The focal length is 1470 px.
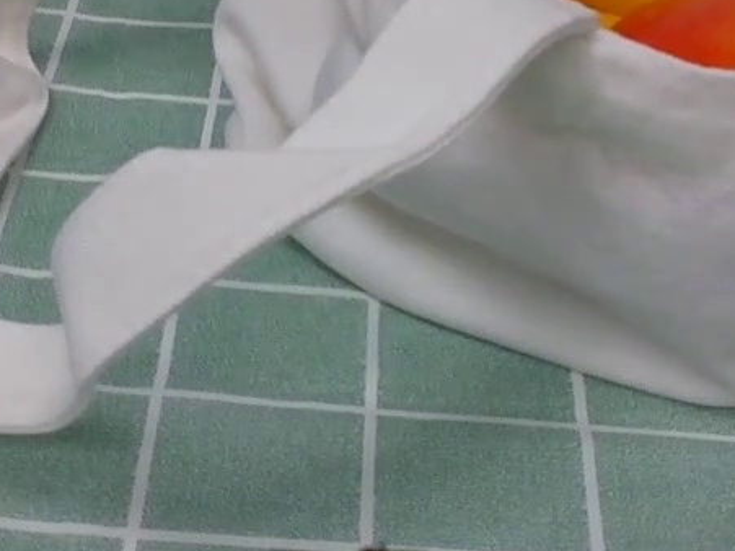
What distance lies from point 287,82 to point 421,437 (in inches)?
3.61

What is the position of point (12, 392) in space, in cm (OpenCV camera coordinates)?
(-7.3, 2.4, 30.2)

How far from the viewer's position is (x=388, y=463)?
31.8 centimetres

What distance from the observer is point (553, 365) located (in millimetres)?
346

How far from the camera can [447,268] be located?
0.341 meters

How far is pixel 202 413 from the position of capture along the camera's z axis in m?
0.325

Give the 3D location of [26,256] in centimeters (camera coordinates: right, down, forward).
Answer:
(-8.4, -0.5, 35.9)

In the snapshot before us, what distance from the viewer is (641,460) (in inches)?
12.79

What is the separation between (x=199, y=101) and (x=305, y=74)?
0.249ft

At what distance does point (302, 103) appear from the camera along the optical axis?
1.137 feet

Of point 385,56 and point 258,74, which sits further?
point 258,74

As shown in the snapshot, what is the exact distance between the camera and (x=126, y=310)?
0.251 meters

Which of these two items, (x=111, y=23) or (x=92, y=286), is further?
(x=111, y=23)

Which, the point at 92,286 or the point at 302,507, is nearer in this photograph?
the point at 92,286

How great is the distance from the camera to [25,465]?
0.309 m

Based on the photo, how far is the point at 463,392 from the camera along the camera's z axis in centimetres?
33.7

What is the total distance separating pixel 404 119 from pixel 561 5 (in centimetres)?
3.9

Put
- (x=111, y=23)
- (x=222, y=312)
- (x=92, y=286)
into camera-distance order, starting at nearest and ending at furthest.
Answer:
(x=92, y=286)
(x=222, y=312)
(x=111, y=23)

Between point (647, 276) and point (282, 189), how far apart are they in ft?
0.318

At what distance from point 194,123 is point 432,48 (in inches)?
6.23

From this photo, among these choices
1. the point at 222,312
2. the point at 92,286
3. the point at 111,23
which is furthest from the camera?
the point at 111,23

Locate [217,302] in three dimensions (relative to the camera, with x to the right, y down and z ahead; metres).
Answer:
(-0.036, 0.006, 0.353)
